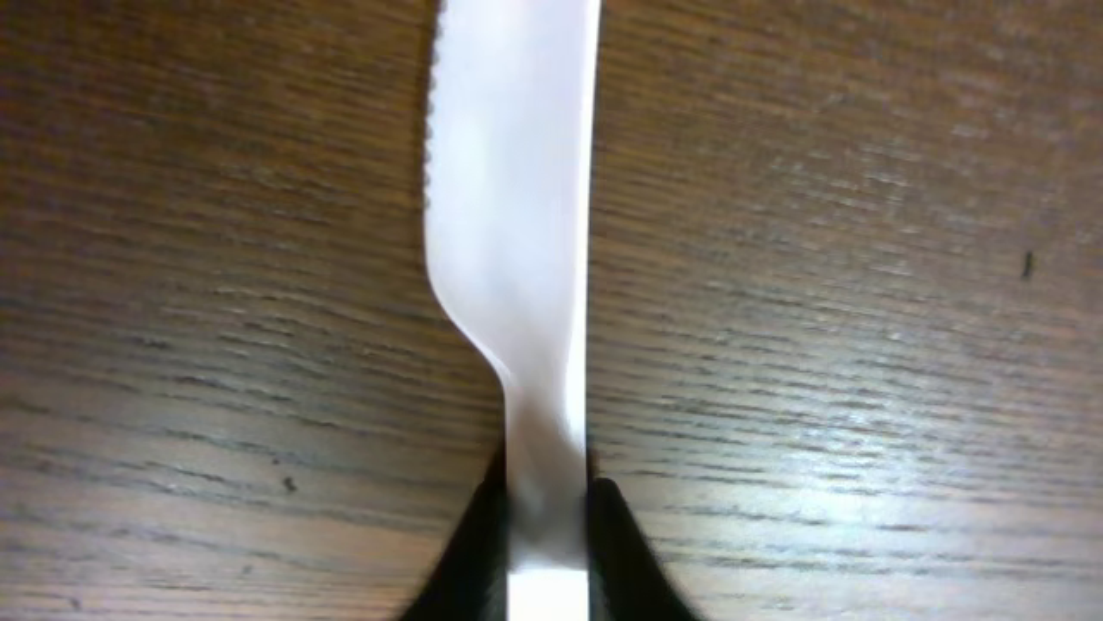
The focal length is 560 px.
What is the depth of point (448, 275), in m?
0.08
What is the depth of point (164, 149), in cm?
7.5
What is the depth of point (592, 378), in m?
0.09
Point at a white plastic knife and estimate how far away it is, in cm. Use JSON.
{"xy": [514, 49], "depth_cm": 7.2}
